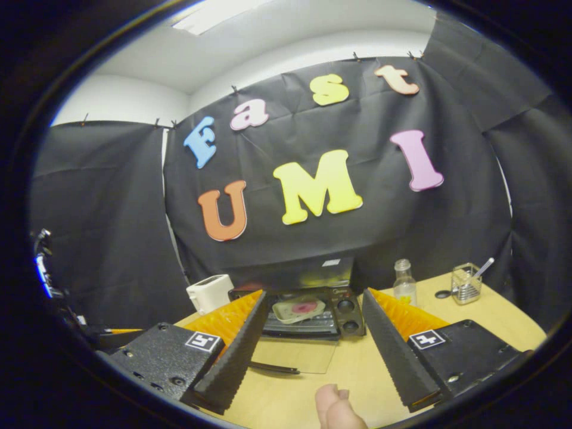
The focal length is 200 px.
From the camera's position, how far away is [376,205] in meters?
0.72

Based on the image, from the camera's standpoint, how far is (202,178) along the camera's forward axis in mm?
992

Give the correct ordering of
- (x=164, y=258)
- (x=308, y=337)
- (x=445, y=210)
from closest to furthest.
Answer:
(x=308, y=337) < (x=445, y=210) < (x=164, y=258)

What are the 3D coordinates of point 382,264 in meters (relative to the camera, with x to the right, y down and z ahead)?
(0.400, 0.240, 0.707)

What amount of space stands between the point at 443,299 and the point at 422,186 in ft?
1.72

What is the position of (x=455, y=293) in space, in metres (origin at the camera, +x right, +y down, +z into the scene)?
(0.491, 0.268, 0.349)

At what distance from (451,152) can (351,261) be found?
2.406ft

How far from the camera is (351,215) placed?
2.491 feet

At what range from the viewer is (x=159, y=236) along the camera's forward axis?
92.1 cm

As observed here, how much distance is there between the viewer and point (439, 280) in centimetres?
50.3

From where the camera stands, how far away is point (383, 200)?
0.71m

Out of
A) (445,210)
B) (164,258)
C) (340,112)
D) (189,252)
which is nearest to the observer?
(445,210)

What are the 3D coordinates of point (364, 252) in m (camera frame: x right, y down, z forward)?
(0.326, 0.183, 0.734)

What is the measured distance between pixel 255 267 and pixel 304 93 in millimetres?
1078

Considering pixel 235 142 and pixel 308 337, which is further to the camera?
pixel 235 142

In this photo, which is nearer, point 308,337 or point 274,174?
point 308,337

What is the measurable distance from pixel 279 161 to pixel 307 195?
230mm

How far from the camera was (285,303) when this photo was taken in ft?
1.63

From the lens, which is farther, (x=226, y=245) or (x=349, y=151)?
(x=226, y=245)

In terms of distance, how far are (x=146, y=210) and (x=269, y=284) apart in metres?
0.87

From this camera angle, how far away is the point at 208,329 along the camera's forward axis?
82 millimetres

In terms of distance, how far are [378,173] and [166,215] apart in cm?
123.0

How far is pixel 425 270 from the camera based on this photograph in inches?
25.02
